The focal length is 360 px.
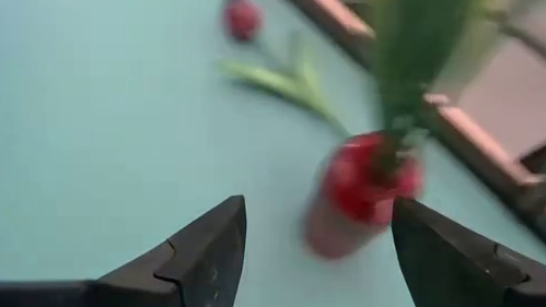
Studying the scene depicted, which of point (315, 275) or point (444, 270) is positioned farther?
point (315, 275)

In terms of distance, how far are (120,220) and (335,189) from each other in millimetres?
180

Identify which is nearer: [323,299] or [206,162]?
[323,299]

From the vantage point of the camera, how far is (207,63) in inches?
13.44

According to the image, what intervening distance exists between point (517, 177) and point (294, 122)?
0.19 metres

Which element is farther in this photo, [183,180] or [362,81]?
[362,81]

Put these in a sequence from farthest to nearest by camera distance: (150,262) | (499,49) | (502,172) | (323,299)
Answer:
(499,49), (502,172), (323,299), (150,262)

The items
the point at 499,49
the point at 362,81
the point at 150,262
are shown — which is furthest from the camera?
the point at 499,49

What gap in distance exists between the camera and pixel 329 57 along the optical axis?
34.6 centimetres

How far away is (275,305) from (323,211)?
89 mm

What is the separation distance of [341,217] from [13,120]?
29.6 cm

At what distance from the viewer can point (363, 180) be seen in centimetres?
17.2

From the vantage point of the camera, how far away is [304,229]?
27.6cm

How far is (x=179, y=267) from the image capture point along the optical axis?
64mm

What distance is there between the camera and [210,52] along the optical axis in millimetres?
346

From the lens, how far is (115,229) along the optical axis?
273mm

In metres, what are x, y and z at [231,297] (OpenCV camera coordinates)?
(-0.010, 0.036, 0.089)

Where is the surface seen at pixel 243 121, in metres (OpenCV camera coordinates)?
(-0.026, -0.028, 0.315)

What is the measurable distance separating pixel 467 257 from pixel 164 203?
0.25 metres

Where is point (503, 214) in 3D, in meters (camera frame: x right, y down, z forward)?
(0.193, 0.051, 0.283)

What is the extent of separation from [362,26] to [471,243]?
314 millimetres

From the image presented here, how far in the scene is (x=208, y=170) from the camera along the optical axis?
11.63 inches

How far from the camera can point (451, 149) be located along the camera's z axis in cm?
30.6
